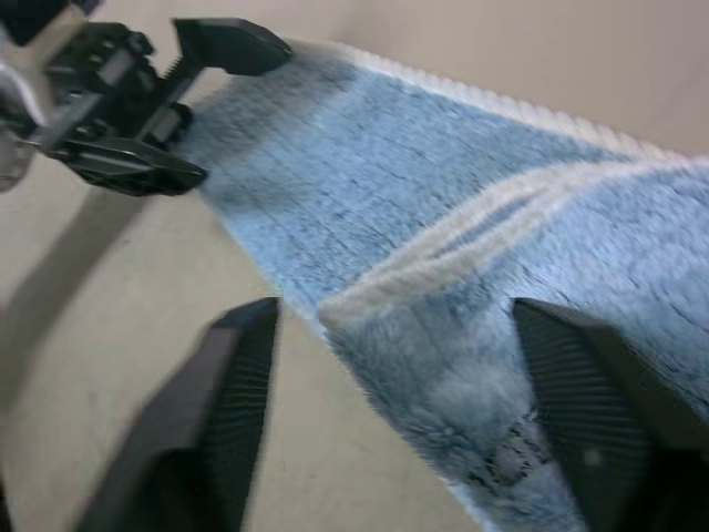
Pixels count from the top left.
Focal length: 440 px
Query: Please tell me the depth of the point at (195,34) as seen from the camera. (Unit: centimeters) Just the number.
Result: 24.2
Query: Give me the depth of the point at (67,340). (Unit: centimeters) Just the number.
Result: 25.3
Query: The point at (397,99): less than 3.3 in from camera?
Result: no
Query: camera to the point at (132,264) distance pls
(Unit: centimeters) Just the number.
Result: 25.4
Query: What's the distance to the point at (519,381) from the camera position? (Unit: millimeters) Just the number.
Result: 98
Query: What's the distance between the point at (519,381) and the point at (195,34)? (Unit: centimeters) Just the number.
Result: 24.6
